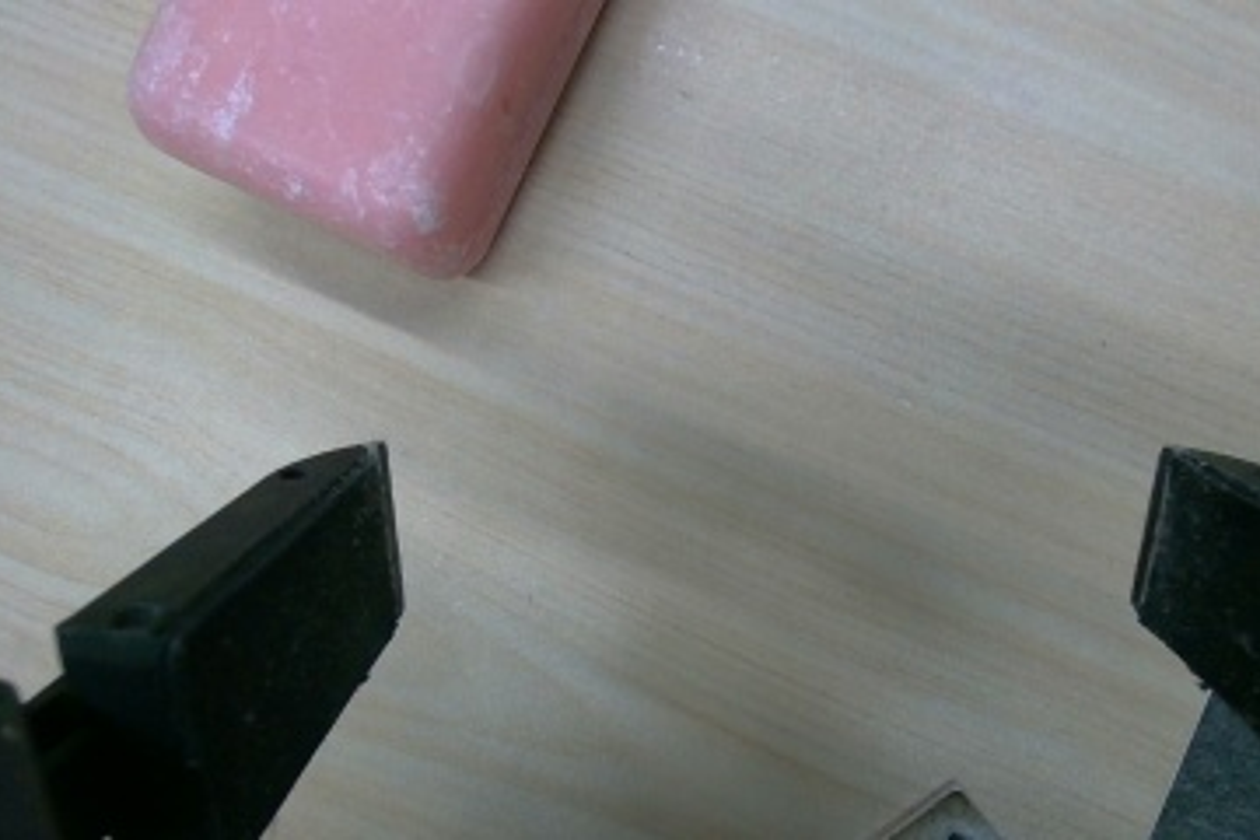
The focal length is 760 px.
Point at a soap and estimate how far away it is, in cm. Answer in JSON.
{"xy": [362, 106], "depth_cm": 10.7}
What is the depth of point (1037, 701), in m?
0.130
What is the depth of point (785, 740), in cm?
13.2
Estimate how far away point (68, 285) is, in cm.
13.9
